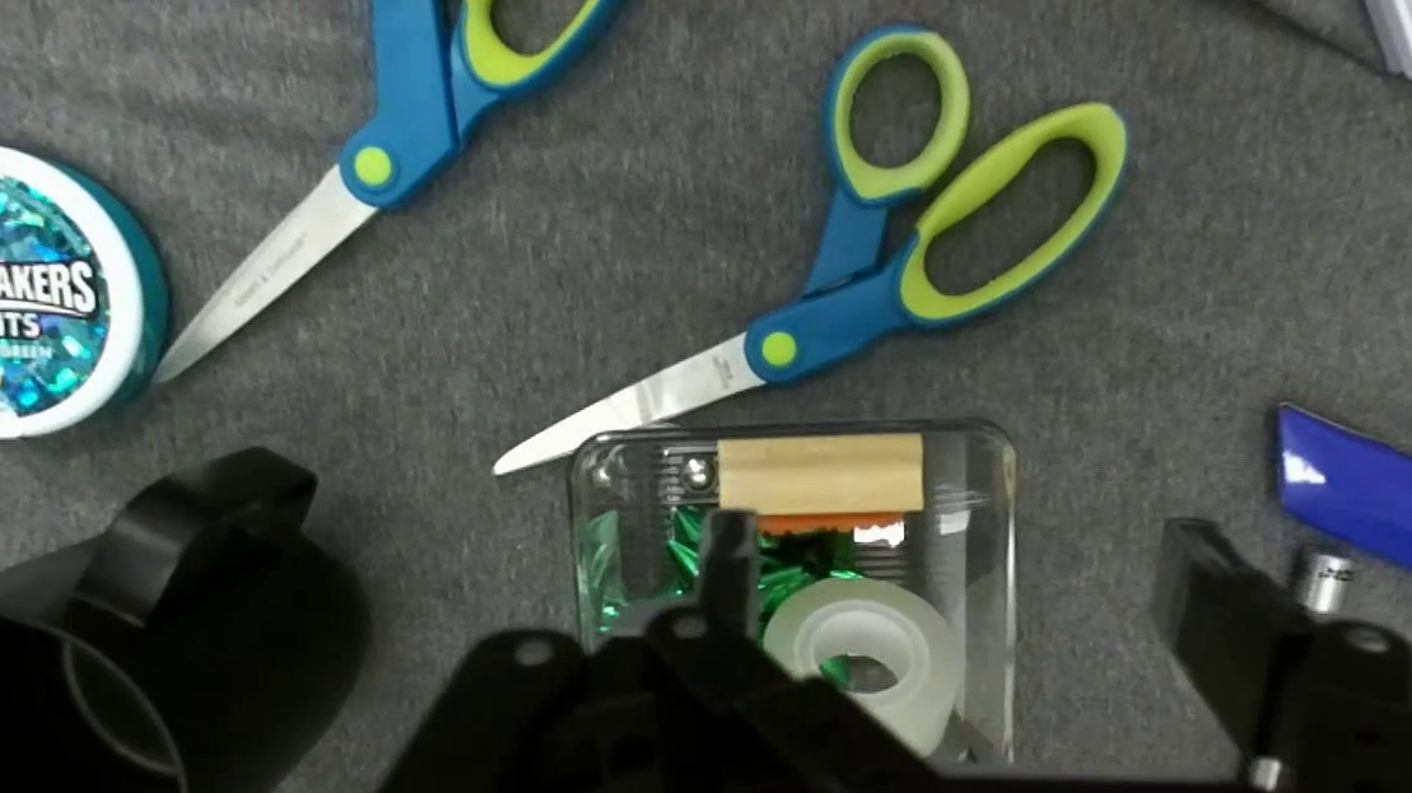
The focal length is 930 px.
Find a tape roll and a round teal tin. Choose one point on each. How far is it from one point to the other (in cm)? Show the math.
Tape roll: pixel (846, 615), depth ≈ 25.5 cm
Round teal tin: pixel (77, 294), depth ≈ 25.1 cm
Offset across the image ≈ 22.4 cm
Depth offset = 25.5 − 25.1 = 0.4 cm
Straight-line distance = √(offset across the image² + depth offset²) = √(22.4² + 0.4²) = 22.4 cm
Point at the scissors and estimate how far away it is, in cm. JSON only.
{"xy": [868, 297], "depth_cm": 26.6}
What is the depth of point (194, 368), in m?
0.27
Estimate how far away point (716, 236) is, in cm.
27.2
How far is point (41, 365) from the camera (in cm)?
25.4
